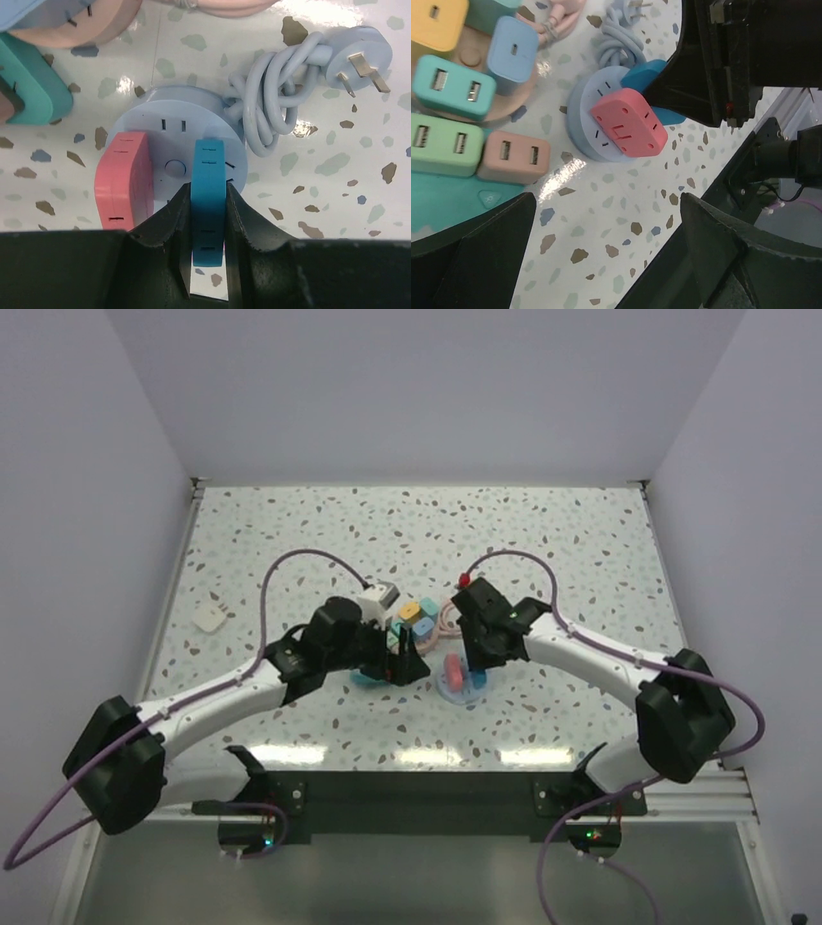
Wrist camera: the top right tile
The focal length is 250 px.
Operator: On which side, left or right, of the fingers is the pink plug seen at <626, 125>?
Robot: Right
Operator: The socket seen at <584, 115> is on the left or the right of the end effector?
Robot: Left
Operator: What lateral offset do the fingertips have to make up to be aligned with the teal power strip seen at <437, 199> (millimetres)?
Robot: 113 mm left
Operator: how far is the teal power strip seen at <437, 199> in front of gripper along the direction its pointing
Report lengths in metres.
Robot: ~0.008 m
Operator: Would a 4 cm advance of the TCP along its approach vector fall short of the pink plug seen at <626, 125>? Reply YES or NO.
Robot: YES
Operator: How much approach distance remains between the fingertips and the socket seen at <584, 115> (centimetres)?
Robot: ~10.3 cm
